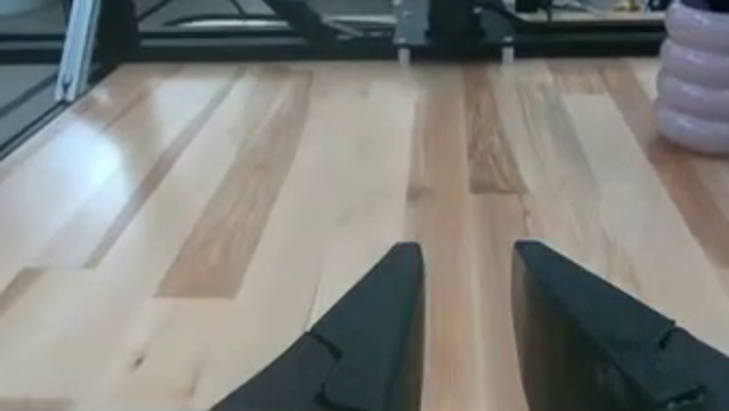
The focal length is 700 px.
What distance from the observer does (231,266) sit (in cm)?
41.3

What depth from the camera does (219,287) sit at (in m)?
0.395

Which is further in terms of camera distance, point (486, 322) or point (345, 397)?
point (486, 322)

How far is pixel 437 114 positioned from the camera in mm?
591

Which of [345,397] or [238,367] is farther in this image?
[238,367]

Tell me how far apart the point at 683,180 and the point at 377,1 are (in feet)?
2.038

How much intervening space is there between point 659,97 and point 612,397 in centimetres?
48.9

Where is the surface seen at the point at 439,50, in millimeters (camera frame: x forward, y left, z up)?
(710, -78, 161)

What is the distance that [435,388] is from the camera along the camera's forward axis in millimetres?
319

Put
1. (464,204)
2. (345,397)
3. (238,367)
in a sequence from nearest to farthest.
(345,397)
(238,367)
(464,204)

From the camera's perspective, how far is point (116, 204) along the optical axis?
48.5cm

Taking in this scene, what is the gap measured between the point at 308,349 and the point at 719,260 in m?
0.378

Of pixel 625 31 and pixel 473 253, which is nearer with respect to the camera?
pixel 473 253

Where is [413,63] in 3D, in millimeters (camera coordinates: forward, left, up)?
(713, -52, 148)

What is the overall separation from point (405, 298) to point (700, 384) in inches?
1.33

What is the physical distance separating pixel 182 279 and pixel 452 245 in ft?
0.513

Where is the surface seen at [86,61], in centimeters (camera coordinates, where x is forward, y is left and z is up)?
(69.0, 27.3, 14.3)

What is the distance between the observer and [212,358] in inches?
13.60

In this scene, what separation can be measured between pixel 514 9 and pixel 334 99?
0.862 feet

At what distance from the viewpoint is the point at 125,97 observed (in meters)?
0.667

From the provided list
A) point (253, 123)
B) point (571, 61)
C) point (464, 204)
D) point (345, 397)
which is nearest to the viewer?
point (345, 397)

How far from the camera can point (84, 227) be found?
0.459m

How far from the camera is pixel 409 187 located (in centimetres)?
48.4
